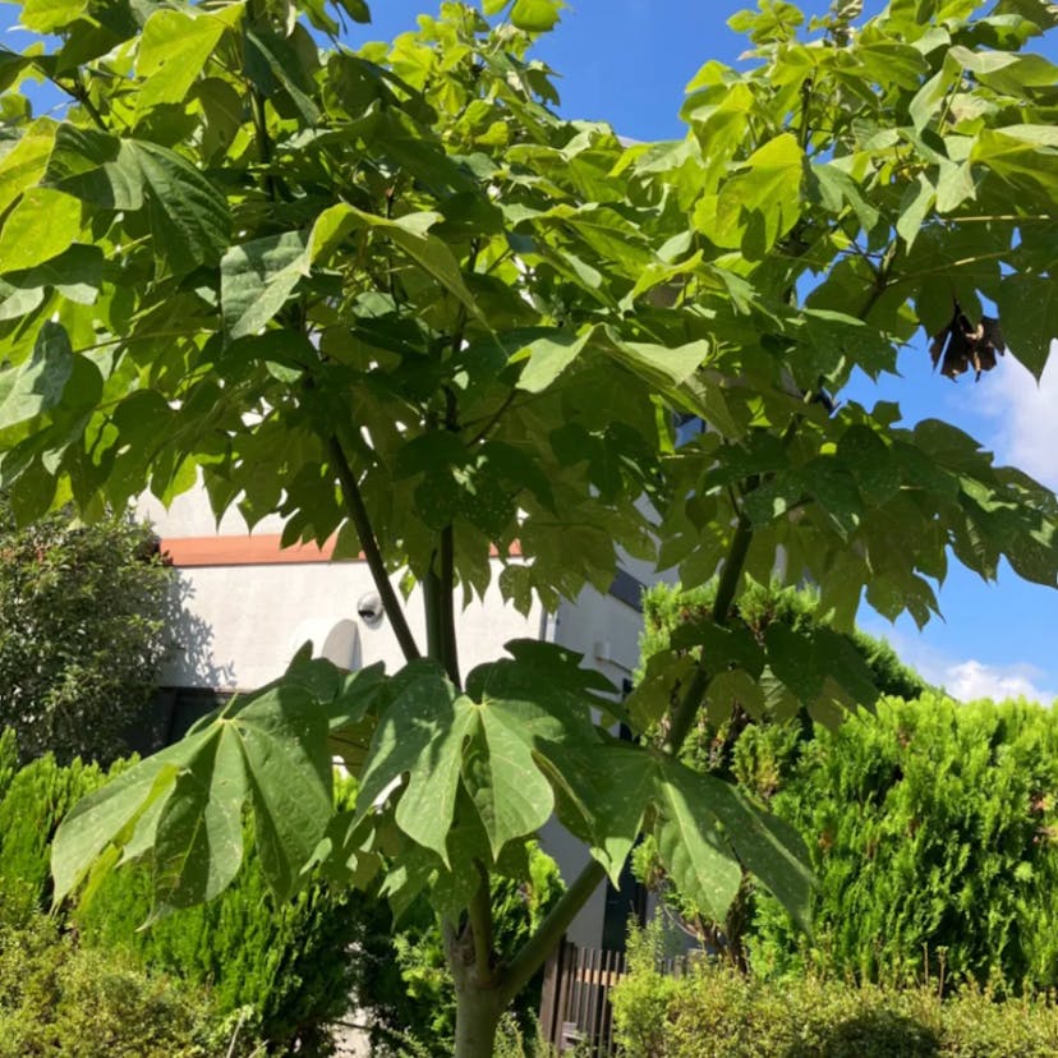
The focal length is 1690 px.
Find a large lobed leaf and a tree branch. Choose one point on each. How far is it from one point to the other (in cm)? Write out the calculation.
Large lobed leaf: at (220, 791), depth ≈ 191.2 cm
Tree branch: at (670, 749), depth ≈ 240.6 cm
Gap across the image ≈ 55.0 cm
Depth gap = 240.6 − 191.2 = 49.4 cm
Distance = √(gap across the image² + depth gap²) = √(55.0² + 49.4²) = 73.9 cm
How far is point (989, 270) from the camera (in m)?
2.382
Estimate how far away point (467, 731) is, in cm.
194.9
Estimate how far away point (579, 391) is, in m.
2.268
